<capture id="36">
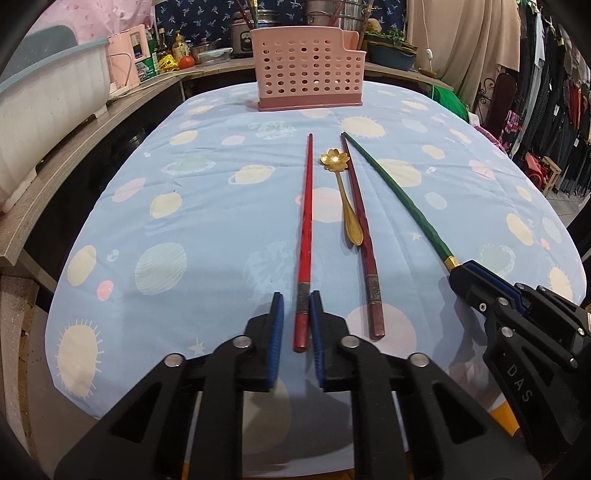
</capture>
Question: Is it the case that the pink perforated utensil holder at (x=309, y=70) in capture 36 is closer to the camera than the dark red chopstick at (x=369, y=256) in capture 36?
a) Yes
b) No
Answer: b

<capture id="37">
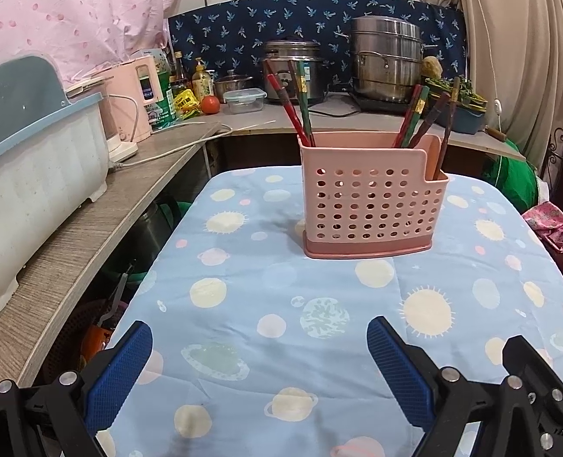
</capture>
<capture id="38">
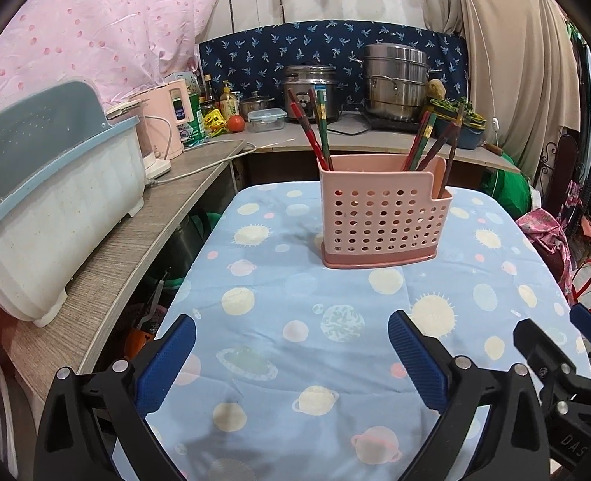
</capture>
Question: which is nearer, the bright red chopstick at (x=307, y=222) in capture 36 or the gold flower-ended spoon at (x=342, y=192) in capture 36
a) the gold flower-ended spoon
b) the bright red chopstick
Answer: b

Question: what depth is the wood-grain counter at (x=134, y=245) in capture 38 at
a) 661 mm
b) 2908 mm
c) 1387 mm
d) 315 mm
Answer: d

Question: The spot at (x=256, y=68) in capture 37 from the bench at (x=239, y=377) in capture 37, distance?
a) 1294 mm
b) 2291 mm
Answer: a

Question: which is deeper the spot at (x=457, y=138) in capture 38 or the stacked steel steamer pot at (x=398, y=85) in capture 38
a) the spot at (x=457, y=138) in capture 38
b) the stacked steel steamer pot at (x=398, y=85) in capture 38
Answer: b

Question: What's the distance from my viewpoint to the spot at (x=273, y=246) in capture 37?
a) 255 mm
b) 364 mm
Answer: b

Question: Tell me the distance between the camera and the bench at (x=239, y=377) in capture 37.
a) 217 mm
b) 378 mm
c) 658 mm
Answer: a

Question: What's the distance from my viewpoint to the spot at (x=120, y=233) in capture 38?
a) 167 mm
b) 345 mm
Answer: b

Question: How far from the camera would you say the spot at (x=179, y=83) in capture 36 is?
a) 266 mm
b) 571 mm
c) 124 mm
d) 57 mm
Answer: b

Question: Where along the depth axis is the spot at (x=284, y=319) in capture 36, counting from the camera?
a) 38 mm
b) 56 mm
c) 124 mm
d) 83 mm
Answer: c

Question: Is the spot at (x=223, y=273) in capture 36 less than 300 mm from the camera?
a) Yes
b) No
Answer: a

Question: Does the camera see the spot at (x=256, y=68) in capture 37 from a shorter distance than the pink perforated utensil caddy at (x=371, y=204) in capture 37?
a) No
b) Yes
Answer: a

